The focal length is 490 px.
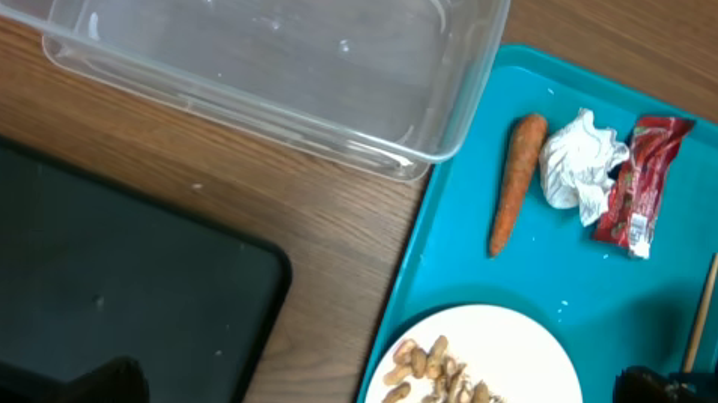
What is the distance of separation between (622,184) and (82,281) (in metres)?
0.450

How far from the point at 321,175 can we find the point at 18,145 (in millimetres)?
231

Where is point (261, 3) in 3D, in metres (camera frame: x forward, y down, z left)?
(0.414, -0.165, 0.081)

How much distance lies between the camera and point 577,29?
44.8 cm

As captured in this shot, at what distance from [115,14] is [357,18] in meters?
0.194

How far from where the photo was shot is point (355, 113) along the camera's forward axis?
0.417m

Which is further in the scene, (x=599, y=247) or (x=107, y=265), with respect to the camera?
(x=599, y=247)

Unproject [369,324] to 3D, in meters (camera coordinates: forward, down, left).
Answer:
(0.409, 0.103, -0.009)

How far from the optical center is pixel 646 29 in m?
0.456

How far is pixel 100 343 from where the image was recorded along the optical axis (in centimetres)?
38.4

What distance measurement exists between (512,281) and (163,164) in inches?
12.15

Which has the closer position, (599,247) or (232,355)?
(232,355)

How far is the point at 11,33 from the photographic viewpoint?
0.395 m

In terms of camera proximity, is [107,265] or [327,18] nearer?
[107,265]

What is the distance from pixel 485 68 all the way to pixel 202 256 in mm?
258

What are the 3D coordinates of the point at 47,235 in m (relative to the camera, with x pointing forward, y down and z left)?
(0.385, 0.026, 0.240)

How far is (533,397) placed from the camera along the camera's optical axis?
408 millimetres

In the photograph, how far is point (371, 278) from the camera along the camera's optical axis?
411mm

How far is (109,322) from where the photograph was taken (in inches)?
15.18

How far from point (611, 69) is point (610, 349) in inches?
10.19

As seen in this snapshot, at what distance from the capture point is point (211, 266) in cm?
39.6
